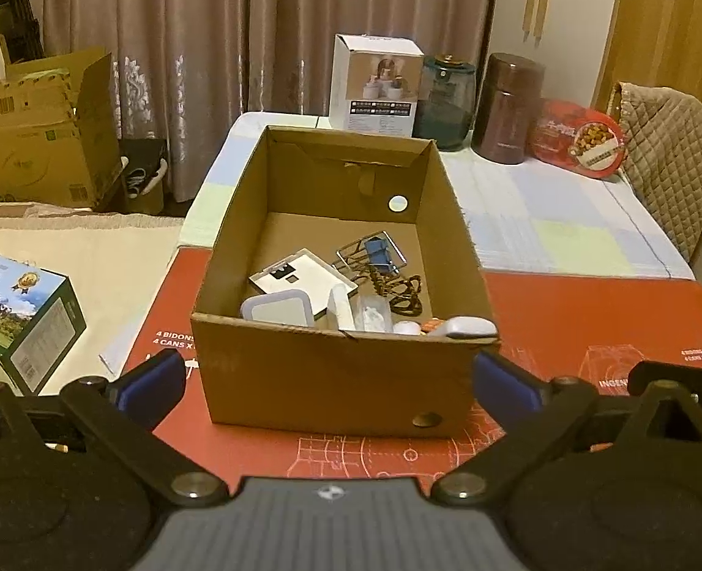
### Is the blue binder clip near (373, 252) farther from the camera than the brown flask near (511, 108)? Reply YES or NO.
NO

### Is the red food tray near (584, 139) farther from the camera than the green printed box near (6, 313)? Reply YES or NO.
YES

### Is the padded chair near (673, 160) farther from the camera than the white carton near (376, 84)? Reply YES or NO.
YES

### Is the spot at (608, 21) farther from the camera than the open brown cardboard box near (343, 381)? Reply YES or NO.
YES

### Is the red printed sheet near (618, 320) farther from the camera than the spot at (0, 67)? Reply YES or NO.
NO

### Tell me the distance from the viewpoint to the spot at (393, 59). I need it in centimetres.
Estimated at 69.3 cm.

